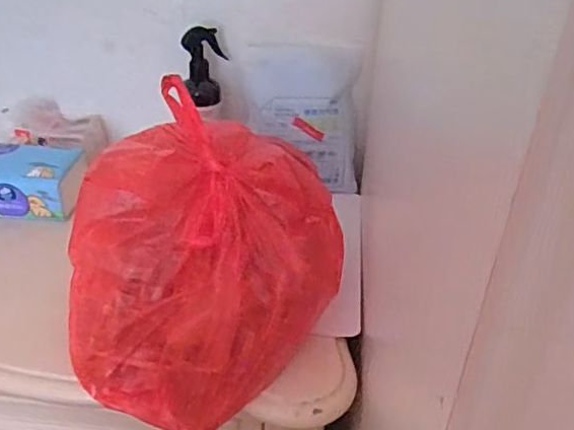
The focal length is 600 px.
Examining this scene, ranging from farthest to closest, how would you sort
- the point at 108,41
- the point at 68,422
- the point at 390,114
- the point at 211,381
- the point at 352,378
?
the point at 108,41 → the point at 390,114 → the point at 68,422 → the point at 352,378 → the point at 211,381

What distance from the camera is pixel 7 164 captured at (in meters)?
0.723

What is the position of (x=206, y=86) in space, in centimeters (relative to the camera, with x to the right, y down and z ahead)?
(-10.6, -16.9, 78.1)

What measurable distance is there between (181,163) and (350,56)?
1.095 ft

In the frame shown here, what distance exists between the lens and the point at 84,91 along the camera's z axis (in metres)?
0.842

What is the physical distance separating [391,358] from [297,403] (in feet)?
0.757

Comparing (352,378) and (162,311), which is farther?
(352,378)

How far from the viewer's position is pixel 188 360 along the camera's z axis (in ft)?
1.630

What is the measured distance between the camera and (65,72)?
33.00 inches

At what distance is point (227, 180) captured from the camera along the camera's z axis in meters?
0.544

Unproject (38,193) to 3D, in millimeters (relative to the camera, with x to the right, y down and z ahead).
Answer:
(-301, -26, 717)

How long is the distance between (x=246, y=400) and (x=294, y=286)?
11.0cm

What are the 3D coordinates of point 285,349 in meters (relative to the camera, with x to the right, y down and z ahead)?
(-0.001, 0.120, 0.534)

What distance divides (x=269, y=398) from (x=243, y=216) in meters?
0.164

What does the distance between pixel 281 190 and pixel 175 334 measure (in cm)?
15.7

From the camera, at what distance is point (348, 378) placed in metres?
0.559

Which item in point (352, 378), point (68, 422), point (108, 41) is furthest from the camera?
point (108, 41)

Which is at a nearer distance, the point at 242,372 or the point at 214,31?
the point at 242,372

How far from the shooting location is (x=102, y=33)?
797mm

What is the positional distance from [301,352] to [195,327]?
129 mm

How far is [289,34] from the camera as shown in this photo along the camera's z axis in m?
0.773

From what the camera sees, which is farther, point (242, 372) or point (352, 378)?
point (352, 378)

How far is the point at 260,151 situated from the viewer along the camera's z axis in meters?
0.569
